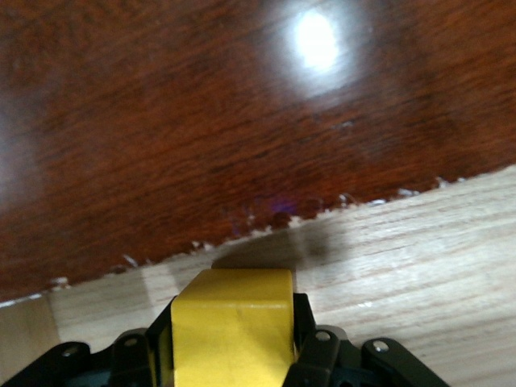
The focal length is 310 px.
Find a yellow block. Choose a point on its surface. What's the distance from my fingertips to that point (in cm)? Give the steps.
Where the fingertips would meet: pixel (239, 308), depth ≈ 16.4 cm
Yellow block: pixel (234, 314), depth ≈ 12.4 cm
Forward = object depth − fingertip depth = 12.4 − 16.4 = -4.0 cm
Right of the fingertips ≈ 0.1 cm
Down from the fingertips ≈ -1.2 cm
Straight-line distance = √(forward² + right² + down²) = √((-4.0)² + 0.1² + (-1.2)²) = 4.2 cm
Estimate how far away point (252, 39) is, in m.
0.082
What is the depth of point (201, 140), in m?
0.085
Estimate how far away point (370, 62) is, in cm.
7.8
